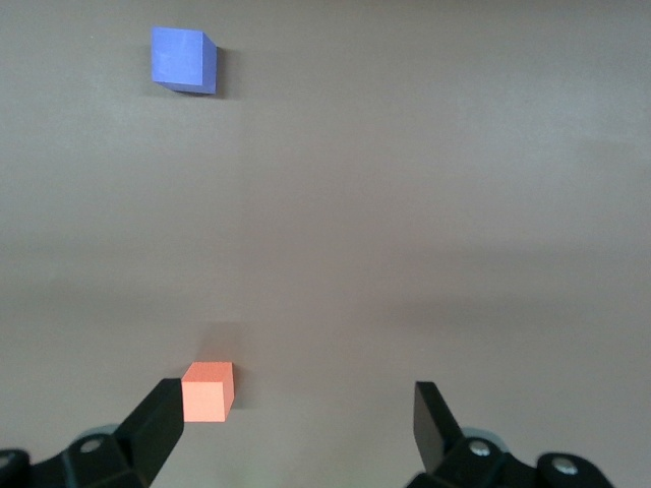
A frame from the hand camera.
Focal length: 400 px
[request] Swinging the camera right or left would put the orange block at <206, 383> farther from the centre of view. Which is it?
[reply] Right.
[request] Tearing strips off a print of this image starting at its top, which of the blue block at <184, 55> or the orange block at <206, 383> is torn away first?
[reply] The blue block.
[request] If the gripper moved a little to the right in this view, would it get closer to the orange block at <206, 383>?
[reply] No.
